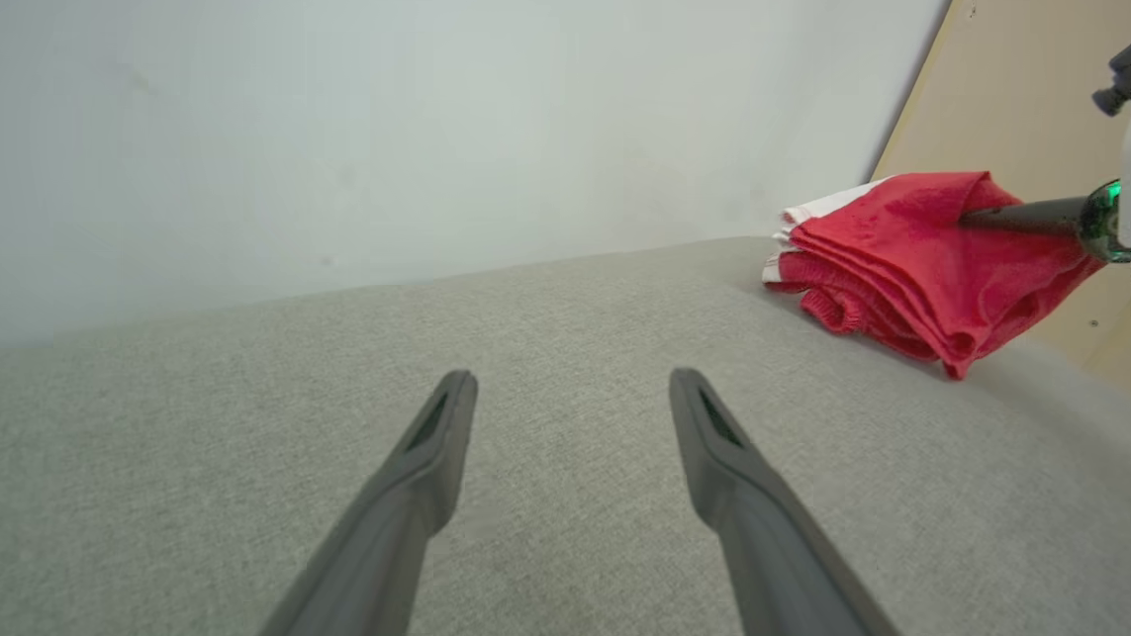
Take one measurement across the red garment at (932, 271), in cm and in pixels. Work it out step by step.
Physical span: about 13.5 cm
Opposite edges: (845, 205), (1016, 335)
Span in the image = sqrt((1016 - 845)^2 + (335 - 205)^2) = 215 px
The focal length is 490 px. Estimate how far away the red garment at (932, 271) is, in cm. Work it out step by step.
Depth = focal length * physical span / span in the image = 490 * 13.5 / 215 = 30.8 cm
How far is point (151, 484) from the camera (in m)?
0.14
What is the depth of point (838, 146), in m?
1.06
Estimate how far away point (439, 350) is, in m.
0.24
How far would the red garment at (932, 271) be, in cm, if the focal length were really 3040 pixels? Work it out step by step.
Depth = focal length * physical span / span in the image = 3040 * 13.5 / 215 = 190.9 cm
